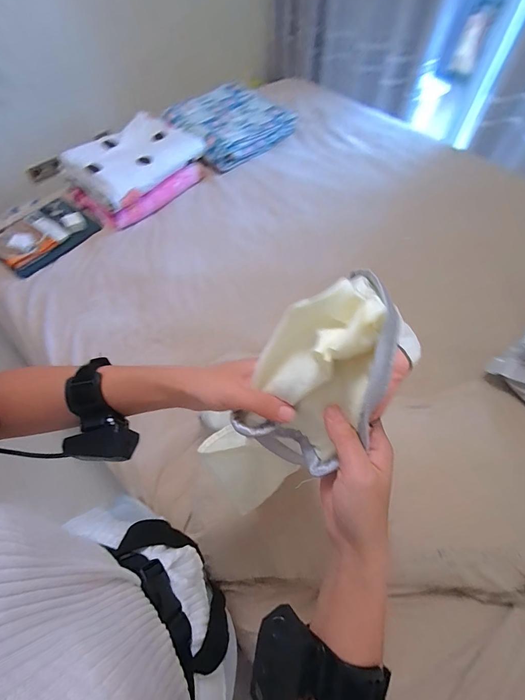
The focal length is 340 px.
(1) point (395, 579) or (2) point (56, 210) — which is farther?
(2) point (56, 210)

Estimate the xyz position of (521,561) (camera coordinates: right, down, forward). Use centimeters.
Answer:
(48.5, 40.0, 63.2)

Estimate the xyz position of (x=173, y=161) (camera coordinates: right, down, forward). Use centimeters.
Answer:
(-33.4, -68.8, 129.8)

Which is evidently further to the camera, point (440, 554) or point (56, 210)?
point (56, 210)

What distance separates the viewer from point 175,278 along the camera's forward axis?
3.788 feet

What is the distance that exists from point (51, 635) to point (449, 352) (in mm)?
1082

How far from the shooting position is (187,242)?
1220 mm

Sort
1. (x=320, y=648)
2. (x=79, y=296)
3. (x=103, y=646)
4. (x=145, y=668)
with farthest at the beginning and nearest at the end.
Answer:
(x=79, y=296), (x=320, y=648), (x=145, y=668), (x=103, y=646)

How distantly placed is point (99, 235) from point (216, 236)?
1.401ft

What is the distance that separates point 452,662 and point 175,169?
1.595 meters

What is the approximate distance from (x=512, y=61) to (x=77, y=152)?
1.819m

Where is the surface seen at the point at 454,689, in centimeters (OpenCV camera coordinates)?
(34.7, 61.9, 59.4)

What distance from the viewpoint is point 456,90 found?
2233 mm

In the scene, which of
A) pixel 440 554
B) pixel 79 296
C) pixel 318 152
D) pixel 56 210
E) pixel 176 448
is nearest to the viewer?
pixel 440 554

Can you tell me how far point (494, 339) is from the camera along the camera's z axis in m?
1.036

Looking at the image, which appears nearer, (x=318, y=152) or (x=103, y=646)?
(x=103, y=646)

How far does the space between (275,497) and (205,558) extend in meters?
0.189

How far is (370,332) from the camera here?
240mm

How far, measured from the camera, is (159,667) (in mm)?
241

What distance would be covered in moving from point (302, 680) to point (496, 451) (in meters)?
0.734

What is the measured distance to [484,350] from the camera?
102.1 cm

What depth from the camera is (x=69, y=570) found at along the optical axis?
234 mm

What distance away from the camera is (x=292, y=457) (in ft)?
1.223
